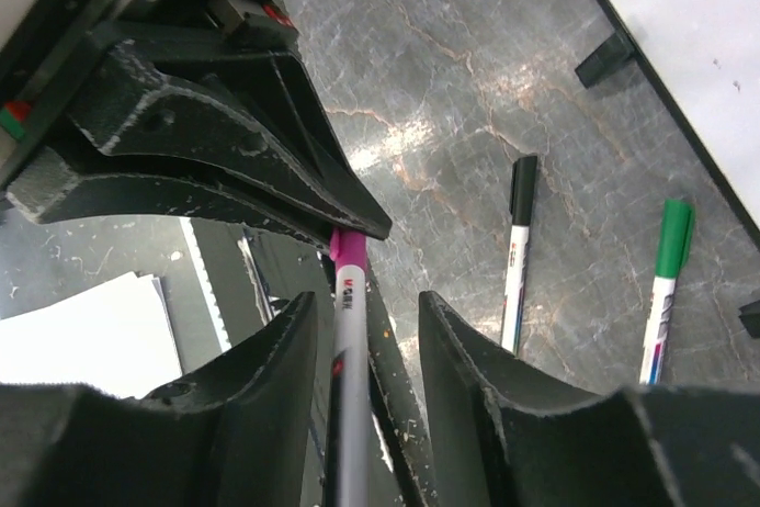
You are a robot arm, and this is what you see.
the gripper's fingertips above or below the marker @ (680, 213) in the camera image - Below
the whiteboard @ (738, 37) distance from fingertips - 19.0 cm
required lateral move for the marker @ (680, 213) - Right
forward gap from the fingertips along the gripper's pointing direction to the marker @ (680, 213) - 8.7 cm
